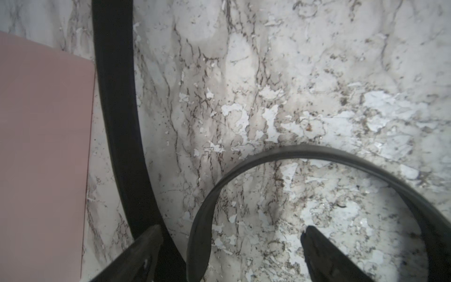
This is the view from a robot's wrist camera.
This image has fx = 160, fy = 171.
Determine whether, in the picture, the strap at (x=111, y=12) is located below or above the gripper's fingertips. above
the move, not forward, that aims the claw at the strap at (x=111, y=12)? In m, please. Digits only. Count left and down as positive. [0.098, -0.121]
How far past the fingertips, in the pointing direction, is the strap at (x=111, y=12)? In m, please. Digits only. 0.104
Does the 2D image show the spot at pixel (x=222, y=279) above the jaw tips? no
